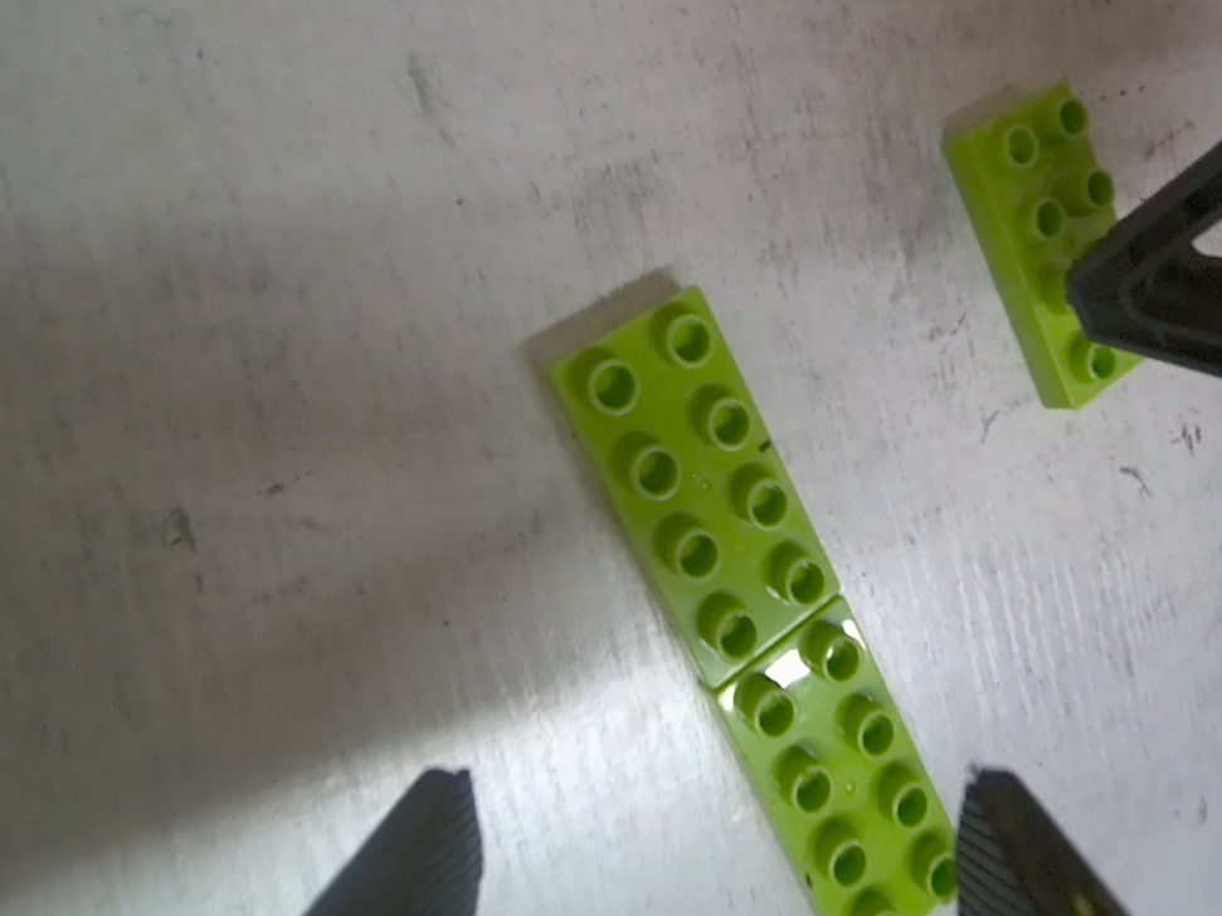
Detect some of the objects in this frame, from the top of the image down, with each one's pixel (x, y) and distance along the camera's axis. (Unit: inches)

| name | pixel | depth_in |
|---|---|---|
| green toy brick | [1035, 194] | 7.2 |
| green toy brick | [690, 469] | 6.0 |

